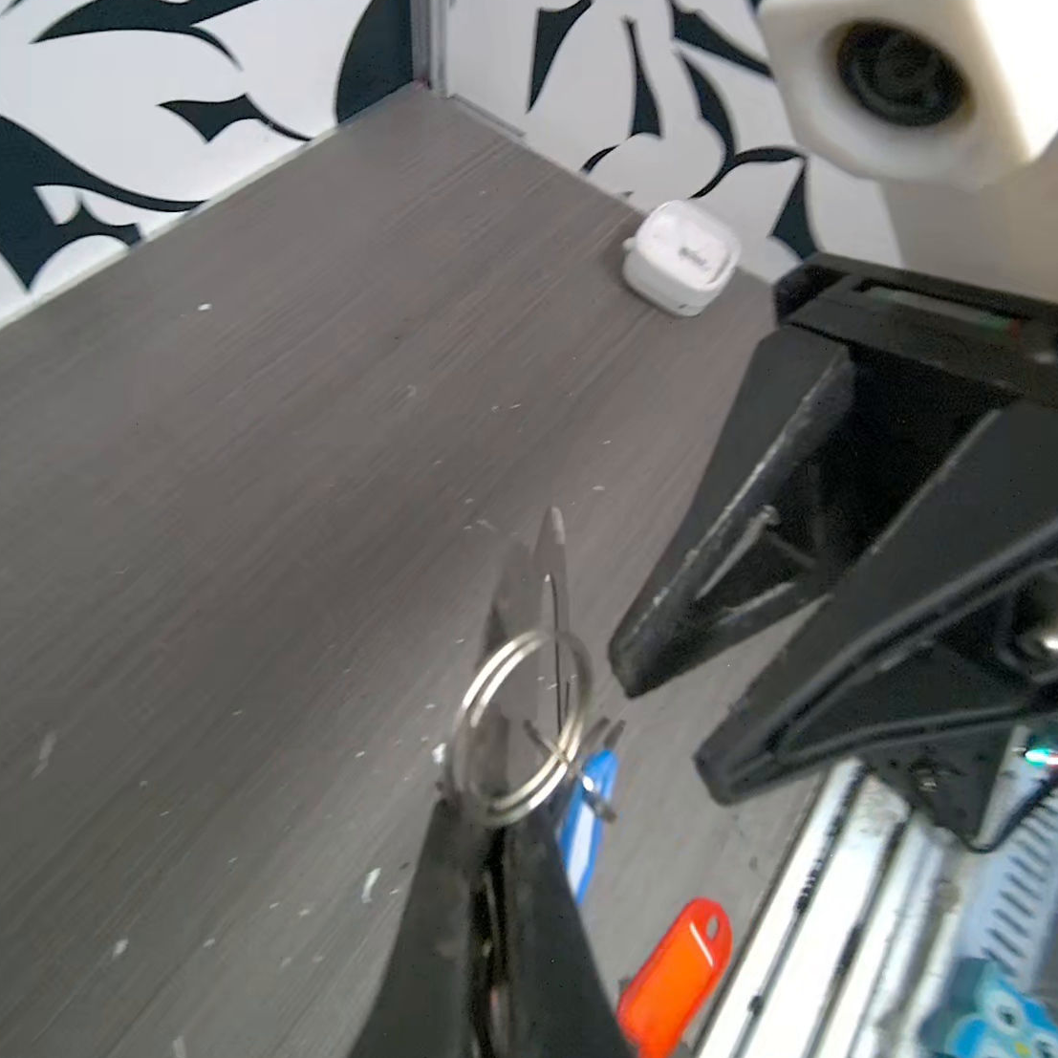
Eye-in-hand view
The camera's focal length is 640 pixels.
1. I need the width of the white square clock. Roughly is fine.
10 centimeters
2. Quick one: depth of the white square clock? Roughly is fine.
59 centimeters
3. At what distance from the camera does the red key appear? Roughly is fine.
34 centimeters
